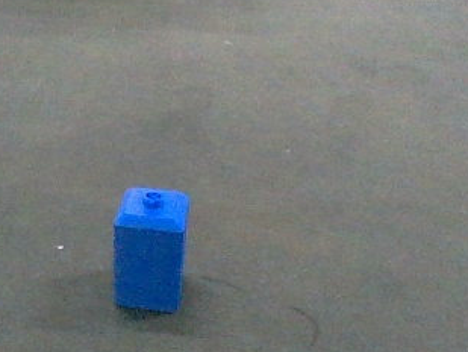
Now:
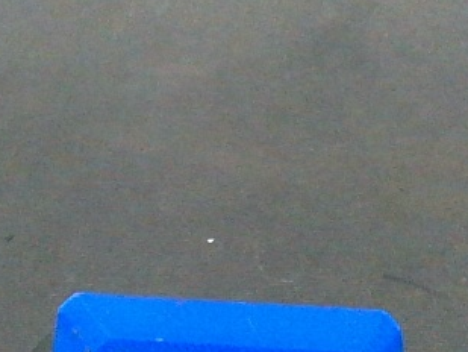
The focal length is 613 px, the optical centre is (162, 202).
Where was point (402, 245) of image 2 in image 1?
[217, 257]
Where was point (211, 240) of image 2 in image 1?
[60, 247]
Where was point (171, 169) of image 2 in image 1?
[30, 196]
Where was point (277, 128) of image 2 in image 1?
[125, 175]
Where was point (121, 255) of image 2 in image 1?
out of view
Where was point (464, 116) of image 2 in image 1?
[271, 179]
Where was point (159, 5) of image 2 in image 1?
[32, 83]
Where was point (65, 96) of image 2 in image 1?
out of view
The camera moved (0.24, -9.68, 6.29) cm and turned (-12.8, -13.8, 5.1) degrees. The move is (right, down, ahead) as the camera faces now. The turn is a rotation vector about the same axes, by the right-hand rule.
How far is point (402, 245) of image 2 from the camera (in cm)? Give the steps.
Match in image 1: (217, 257)
Lens distortion: small
Without the rotation = (217, 257) rotated by (12.8, 13.8, -5.1) degrees = (372, 106)
Shift in y = 106 - 245 = -139 px
Pixels from centre = 106 - 202 = -96 px
Depth = (focal length * move down - pixels from centre * move ahead) / shift = (613 * (-9.68) - (-96) * 6.29) / (-139) = (-5933.84 - (-603.84)) / (-139) = -5330 / (-139) = 38.3 cm
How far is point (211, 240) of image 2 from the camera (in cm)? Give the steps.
Match in image 1: (60, 247)
Lens distortion: small
Without the rotation = (60, 247) rotated by (12.8, 13.8, -5.1) degrees = (207, 111)
Shift in y = 111 - 240 = -129 px
Pixels from centre = 111 - 202 = -91 px
Depth = (focal length * move down - pixels from centre * move ahead) / shift = (613 * (-9.68) - (-91) * 6.29) / (-129) = (-5933.84 - (-572.39)) / (-129) = -5361.45 / (-129) = 41.6 cm
